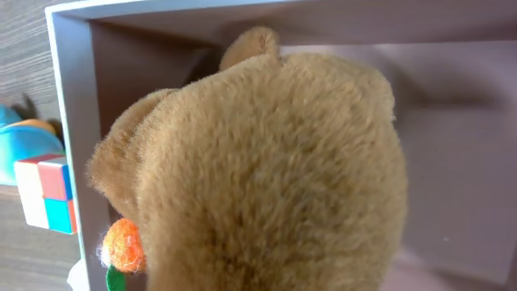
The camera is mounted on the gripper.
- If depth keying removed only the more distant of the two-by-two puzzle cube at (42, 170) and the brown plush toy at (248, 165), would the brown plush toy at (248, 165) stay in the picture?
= yes
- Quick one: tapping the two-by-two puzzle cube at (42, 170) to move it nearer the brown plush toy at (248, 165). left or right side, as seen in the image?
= left
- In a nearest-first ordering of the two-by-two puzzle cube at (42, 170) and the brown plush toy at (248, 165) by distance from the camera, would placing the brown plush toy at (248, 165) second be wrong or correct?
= wrong
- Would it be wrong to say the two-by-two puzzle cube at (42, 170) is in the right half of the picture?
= yes
